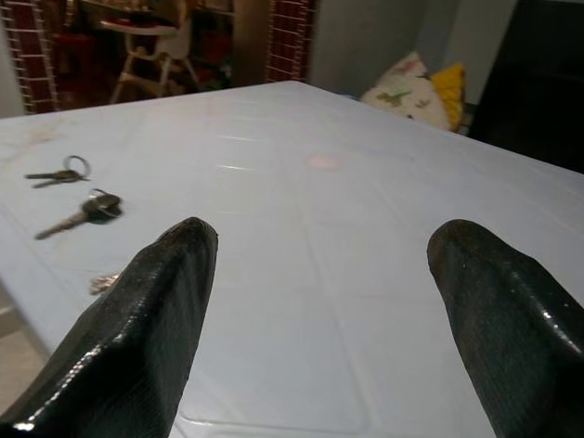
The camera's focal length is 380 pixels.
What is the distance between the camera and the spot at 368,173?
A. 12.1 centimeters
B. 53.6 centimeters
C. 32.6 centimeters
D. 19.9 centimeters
B. 53.6 centimeters
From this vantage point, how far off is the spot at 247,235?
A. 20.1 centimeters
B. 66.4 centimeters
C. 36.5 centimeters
C. 36.5 centimeters
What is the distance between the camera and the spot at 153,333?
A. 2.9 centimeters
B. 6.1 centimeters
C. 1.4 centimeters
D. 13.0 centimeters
B. 6.1 centimeters
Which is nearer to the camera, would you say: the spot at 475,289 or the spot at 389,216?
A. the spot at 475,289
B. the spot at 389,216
A. the spot at 475,289
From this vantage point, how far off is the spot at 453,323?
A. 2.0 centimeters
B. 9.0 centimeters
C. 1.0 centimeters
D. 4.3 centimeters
B. 9.0 centimeters
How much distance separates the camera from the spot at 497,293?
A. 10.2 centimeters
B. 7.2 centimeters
B. 7.2 centimeters
